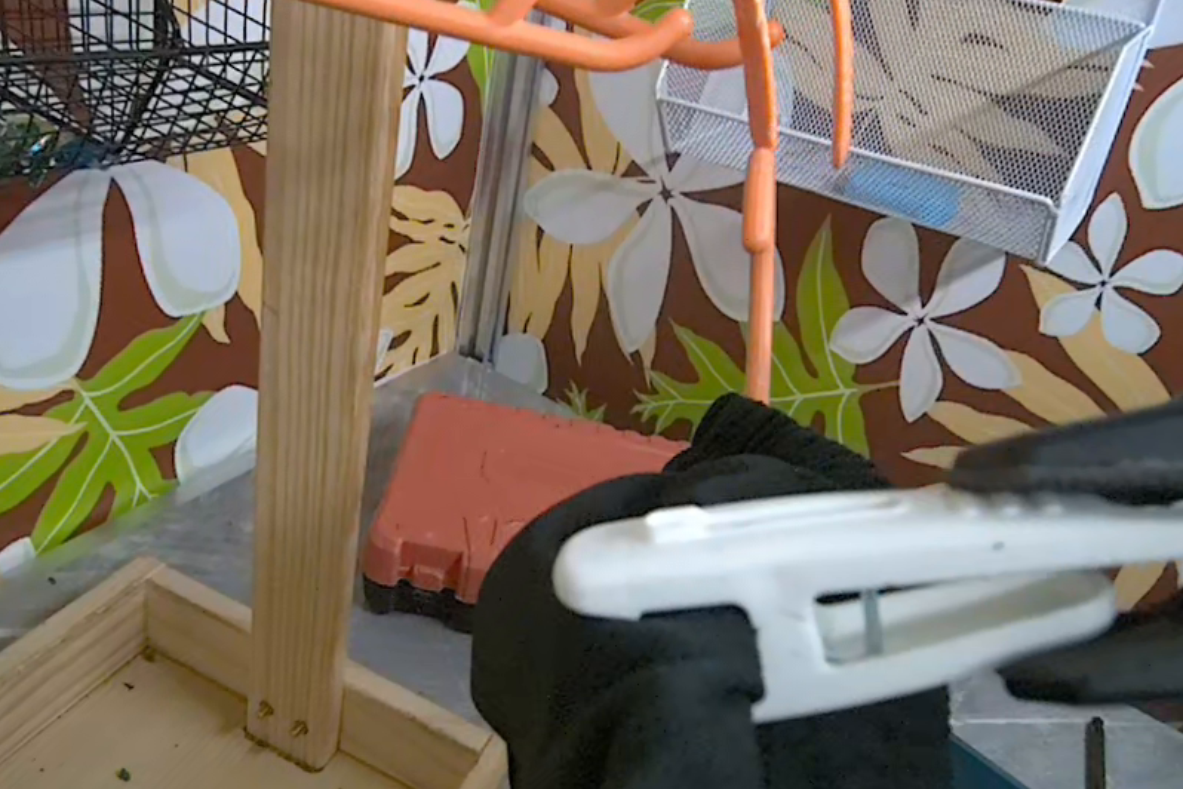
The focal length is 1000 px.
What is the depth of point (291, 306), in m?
0.40
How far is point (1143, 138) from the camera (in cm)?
64.3
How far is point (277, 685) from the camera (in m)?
0.51
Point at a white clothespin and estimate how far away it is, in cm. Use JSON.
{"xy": [743, 553], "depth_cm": 10.5}
